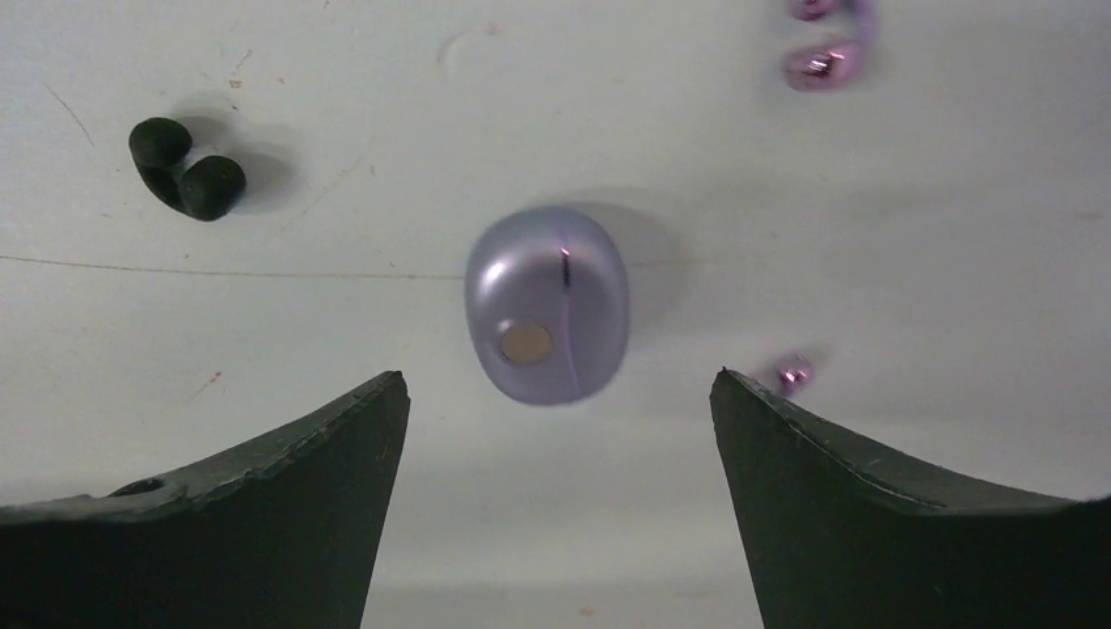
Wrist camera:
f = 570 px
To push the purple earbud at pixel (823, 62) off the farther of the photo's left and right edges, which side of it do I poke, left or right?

right

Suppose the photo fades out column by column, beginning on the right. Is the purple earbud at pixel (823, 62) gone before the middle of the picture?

yes

